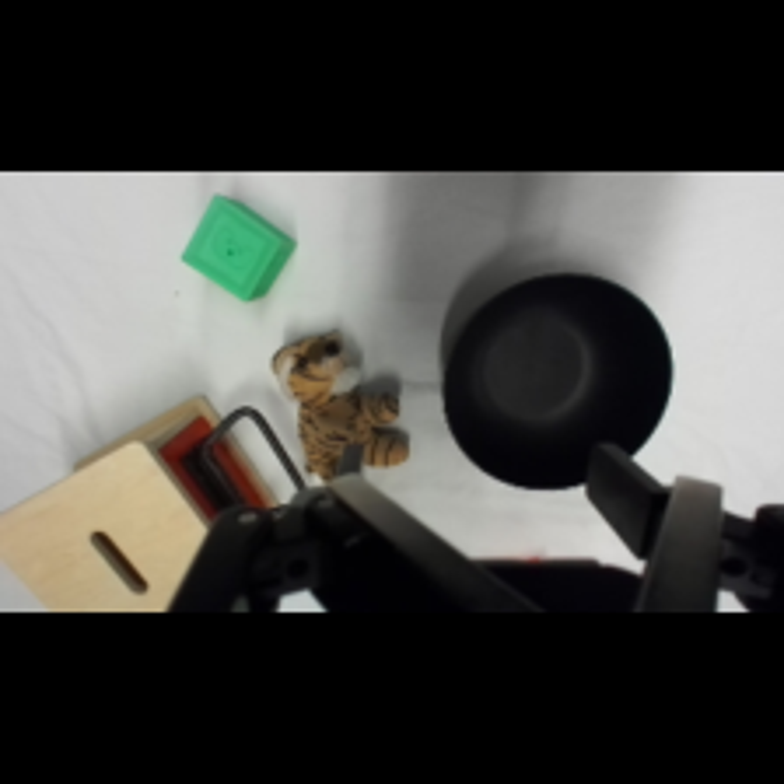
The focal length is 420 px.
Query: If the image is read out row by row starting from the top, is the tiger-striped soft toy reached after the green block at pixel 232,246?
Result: yes
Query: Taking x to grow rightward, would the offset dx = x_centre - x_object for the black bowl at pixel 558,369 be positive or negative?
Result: negative
